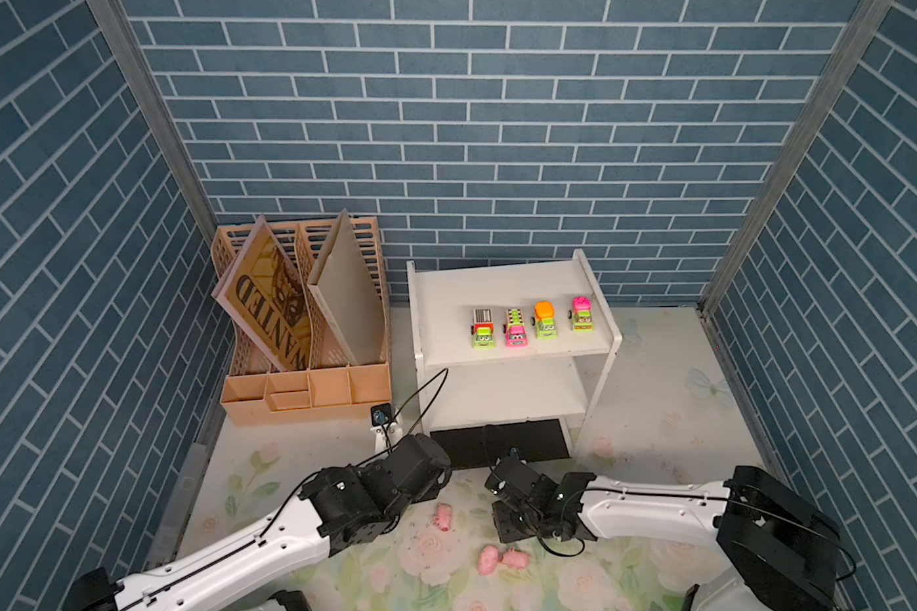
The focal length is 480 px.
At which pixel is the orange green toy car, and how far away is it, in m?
(543, 320), 0.697 m
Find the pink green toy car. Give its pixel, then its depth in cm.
(580, 312), 70.4 cm
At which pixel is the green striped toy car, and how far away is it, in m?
(516, 336), 0.684 m
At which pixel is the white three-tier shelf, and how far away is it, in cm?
(513, 354), 69.0 cm
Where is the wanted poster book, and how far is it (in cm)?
(263, 287), 94.5 cm
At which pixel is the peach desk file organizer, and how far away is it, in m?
(306, 316), 1.044 m
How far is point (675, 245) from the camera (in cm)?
113.4
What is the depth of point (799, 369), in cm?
95.0
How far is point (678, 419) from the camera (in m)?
1.034
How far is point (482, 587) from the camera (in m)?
0.815
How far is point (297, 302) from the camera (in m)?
1.059
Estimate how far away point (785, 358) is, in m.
0.988
